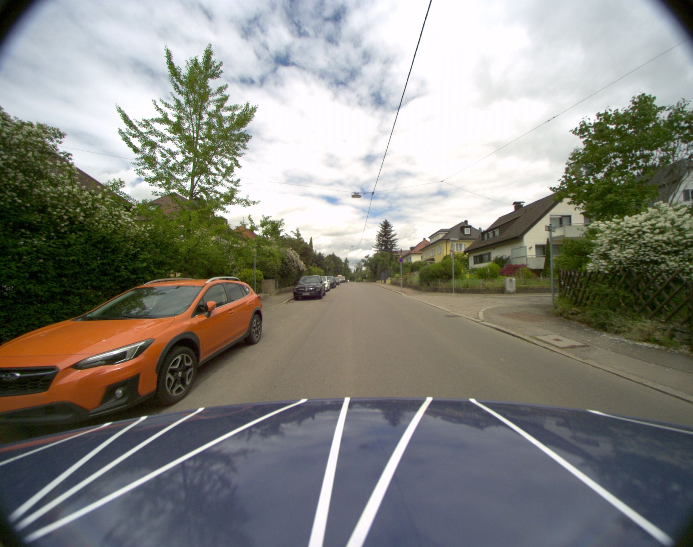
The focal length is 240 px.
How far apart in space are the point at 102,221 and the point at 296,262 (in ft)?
52.2

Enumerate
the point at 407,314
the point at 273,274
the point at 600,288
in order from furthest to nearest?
the point at 273,274, the point at 407,314, the point at 600,288

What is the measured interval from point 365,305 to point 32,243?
12.0 meters

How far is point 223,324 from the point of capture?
14.3 feet

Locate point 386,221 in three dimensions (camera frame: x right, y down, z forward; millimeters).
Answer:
(12384, -17420, 77730)

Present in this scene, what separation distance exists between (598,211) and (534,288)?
40.1 feet

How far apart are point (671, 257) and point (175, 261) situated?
12.9 m

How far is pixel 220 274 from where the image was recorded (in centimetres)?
1254

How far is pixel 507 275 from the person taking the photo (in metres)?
19.4

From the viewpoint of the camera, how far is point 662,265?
15.3 feet

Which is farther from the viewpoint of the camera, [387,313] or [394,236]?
[394,236]

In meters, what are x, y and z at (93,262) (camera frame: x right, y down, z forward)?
(-5.63, -0.30, 5.39)

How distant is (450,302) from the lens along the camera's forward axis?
584 inches

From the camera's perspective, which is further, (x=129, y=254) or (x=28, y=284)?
(x=129, y=254)

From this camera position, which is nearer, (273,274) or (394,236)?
(273,274)

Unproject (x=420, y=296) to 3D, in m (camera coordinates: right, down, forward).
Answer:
(5.45, 1.55, 18.38)

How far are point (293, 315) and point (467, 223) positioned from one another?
43.6 metres

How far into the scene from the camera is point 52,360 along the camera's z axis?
2.48 metres

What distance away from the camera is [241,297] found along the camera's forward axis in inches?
214

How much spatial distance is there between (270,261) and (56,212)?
13.7 metres

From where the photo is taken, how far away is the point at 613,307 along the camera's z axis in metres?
5.32

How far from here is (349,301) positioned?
16.5 m

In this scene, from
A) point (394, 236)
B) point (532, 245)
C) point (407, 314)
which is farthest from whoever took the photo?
point (394, 236)
